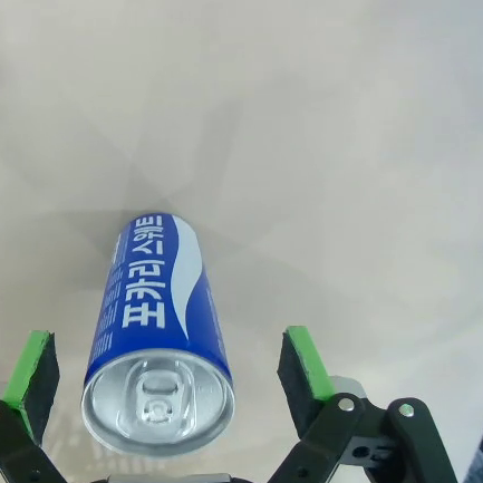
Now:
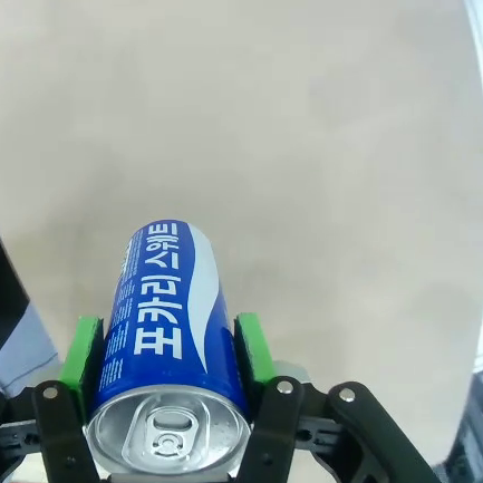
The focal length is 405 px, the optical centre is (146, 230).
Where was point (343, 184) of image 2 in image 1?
[352, 240]
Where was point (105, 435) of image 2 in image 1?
moved
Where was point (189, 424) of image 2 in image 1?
moved
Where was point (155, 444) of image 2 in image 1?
moved
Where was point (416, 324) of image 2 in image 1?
[433, 398]
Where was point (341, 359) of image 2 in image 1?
hidden
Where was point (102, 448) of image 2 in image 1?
moved
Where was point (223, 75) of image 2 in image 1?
[150, 69]
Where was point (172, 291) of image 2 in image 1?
moved
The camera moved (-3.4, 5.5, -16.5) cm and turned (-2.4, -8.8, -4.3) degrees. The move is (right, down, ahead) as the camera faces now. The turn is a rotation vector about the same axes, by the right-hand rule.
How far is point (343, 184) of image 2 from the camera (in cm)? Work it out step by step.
Match in image 1: (352, 240)
Lens distortion: too large to triangulate
Depth ≈ 38.1 cm
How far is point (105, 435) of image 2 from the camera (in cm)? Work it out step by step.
Match in image 1: it moved, so can't triangulate
Depth ≈ 10.8 cm
